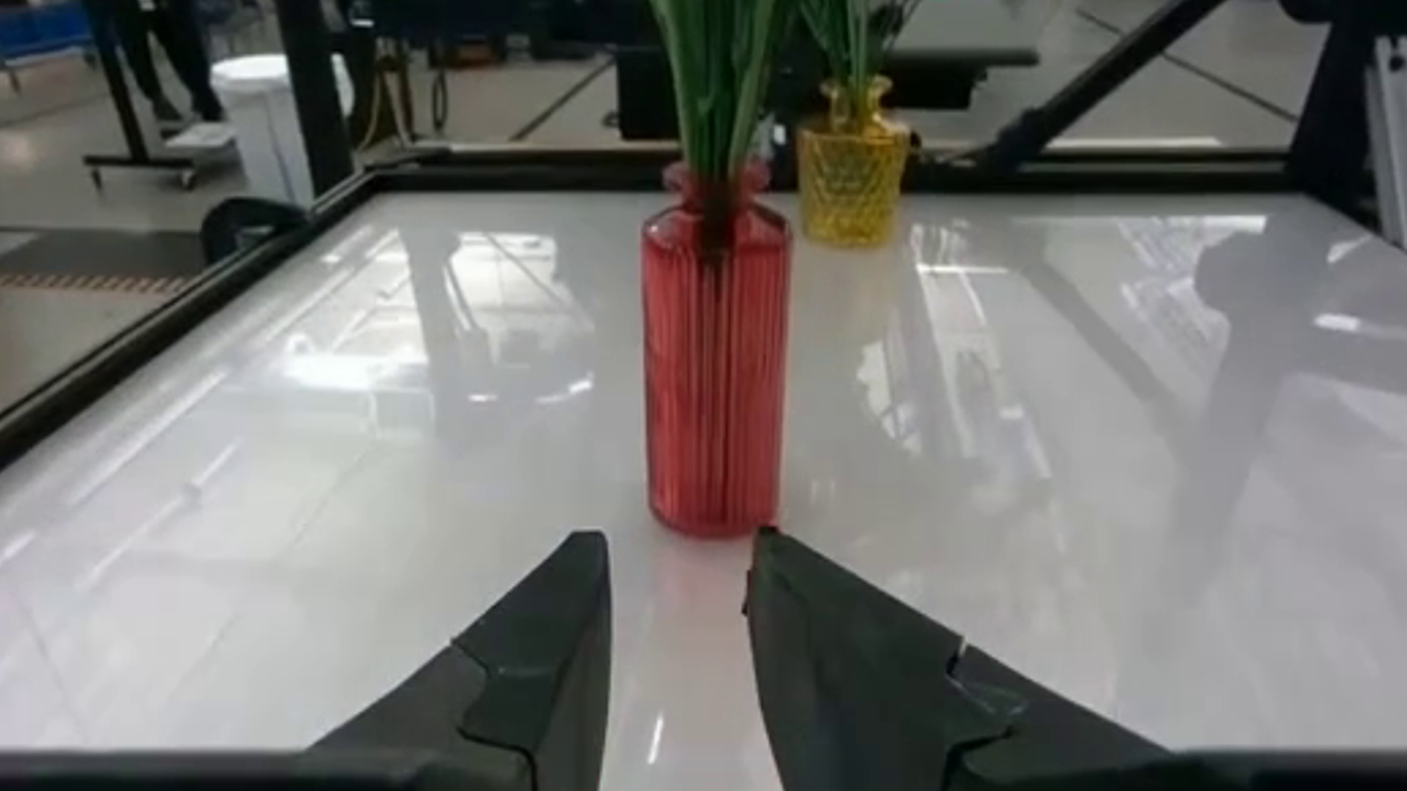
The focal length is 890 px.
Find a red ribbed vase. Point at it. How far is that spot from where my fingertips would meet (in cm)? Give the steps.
Where the fingertips would meet: at (684, 569), depth ≈ 11.0 cm
Red ribbed vase: at (715, 364), depth ≈ 29.0 cm
Forward = object depth - fingertip depth = 29.0 - 11.0 = 18.0 cm
Right of the fingertips ≈ 2.7 cm
Down from the fingertips ≈ -3.6 cm
Distance = sqrt(forward^2 + right^2 + down^2) = sqrt(18.0^2 + 2.7^2 + (-3.6)^2) = 18.6 cm
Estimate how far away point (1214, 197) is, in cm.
64.0
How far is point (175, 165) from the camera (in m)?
4.23
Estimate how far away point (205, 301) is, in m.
0.55
